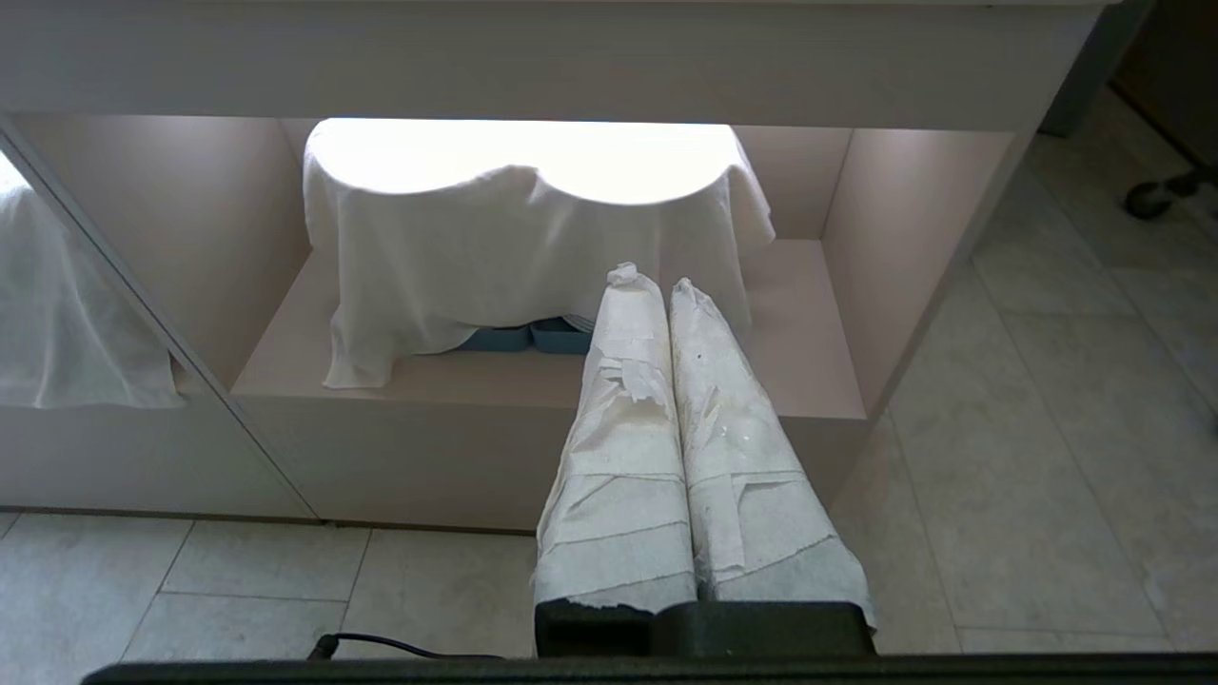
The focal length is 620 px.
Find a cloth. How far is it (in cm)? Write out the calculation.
Location: (476, 215)
Endpoints: (336, 255), (766, 204)
Size in pixels = sqrt((766 - 336)**2 + (255 - 204)**2) = 433 px
True size ~ 51.4 cm
Depth = focal length * true size / size in pixels = 620 * 51.4 / 433 = 73.6 cm
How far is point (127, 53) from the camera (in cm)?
45.1
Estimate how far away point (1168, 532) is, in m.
1.104
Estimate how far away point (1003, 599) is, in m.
1.024
